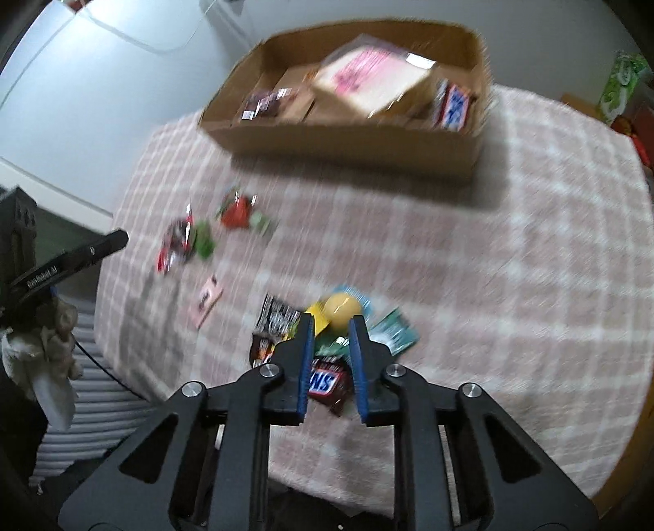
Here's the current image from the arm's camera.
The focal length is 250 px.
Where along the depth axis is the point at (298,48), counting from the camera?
23.7cm.

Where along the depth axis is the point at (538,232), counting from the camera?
14.0cm.

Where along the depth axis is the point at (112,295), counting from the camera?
29.8cm.

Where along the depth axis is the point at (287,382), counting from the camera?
7.4cm.

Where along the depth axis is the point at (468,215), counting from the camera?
16.4cm.

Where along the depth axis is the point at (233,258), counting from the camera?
22.3cm.

